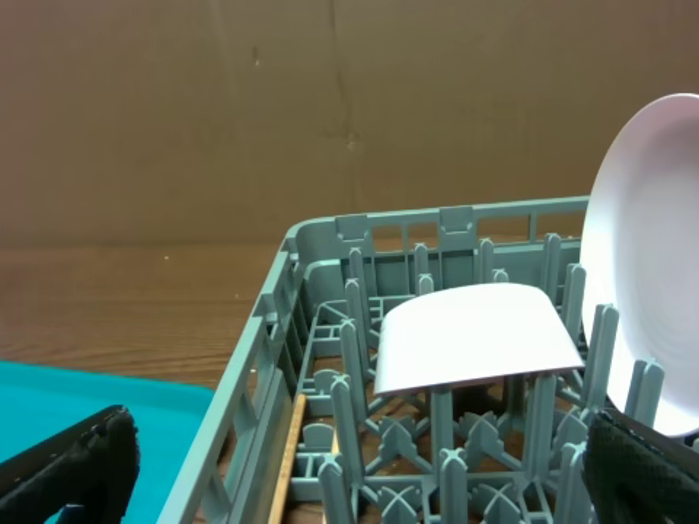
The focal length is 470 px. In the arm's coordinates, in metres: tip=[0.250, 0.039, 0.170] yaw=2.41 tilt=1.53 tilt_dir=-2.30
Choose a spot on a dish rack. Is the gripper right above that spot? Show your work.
Dish rack: pixel (456, 470)
Spot straight below the gripper: below the picture
Error right in the picture ~ 0.030 m
Error up in the picture ~ 0.066 m
Picture right, in the arm's axes = (cos(yaw), sin(yaw)) = (cos(2.41), sin(2.41)) = (-0.744, 0.668)
Picture up, in the arm's axes = (-sin(yaw), cos(yaw)) = (-0.668, -0.744)
Move = error right * picture right + error up * picture up = 0.030 * (-0.744, 0.668) + 0.066 * (-0.668, -0.744) = (-0.066, -0.029) m
Target = tip + move = (0.250, 0.039) + (-0.066, -0.029) = (0.184, 0.010) m
Distance to move = sqrt((-0.066)**2 + (-0.029)**2) = 0.072 m
Lined up (within 0.02 m)? 0.072 >= 0.02, so no
